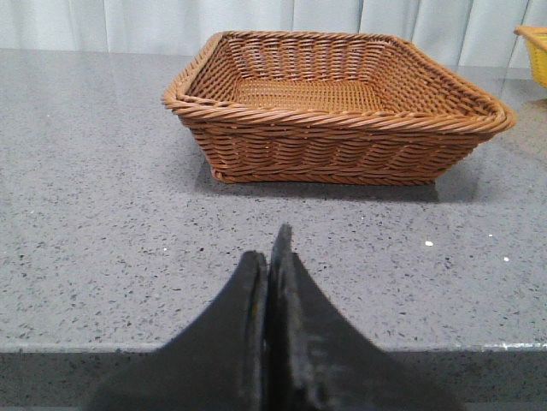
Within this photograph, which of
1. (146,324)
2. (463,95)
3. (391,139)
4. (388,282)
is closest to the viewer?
(146,324)

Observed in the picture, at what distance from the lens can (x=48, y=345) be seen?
185 mm

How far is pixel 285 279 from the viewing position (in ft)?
0.30

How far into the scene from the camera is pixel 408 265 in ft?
0.80

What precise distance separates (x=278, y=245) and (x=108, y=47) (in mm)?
728

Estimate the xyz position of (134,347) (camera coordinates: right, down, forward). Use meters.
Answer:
(-0.061, 0.070, 0.186)

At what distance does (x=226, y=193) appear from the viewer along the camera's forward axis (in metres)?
0.31

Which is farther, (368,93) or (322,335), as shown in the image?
(368,93)

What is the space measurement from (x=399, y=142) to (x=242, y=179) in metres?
0.12

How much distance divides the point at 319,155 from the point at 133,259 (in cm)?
14.0

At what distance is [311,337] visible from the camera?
0.219 ft

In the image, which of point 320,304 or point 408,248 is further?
point 408,248

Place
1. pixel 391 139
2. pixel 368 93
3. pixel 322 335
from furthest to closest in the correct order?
pixel 368 93, pixel 391 139, pixel 322 335

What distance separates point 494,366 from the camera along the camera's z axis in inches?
7.71

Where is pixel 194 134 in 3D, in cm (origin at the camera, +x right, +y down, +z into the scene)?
(-5.5, -3.7, 28.9)

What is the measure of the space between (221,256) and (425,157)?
6.35 inches

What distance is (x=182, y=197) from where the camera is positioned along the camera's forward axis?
0.996 ft

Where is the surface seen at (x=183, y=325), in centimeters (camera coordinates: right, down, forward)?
(-4.2, 6.4, 19.7)

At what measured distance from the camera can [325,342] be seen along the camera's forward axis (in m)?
0.07

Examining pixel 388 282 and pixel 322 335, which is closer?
pixel 322 335

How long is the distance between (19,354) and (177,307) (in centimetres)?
6.8

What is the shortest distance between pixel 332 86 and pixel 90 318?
16.98 inches

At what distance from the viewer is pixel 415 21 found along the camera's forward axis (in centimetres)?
70.2
